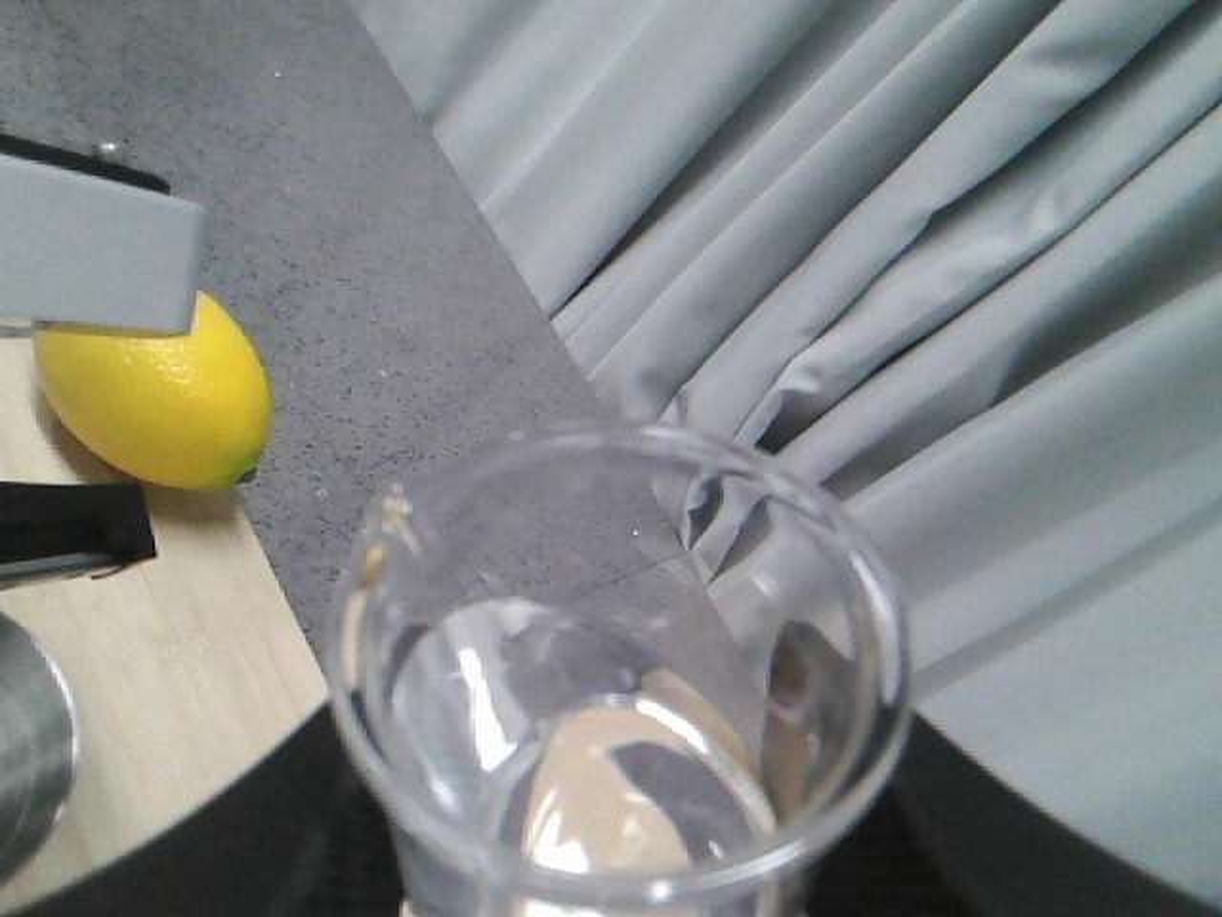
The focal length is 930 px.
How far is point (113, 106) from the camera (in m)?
0.481
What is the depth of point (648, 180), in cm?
64.2
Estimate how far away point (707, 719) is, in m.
0.122
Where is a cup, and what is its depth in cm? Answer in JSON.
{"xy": [617, 660], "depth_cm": 12.2}
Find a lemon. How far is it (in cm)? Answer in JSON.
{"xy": [167, 405], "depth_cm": 30.5}
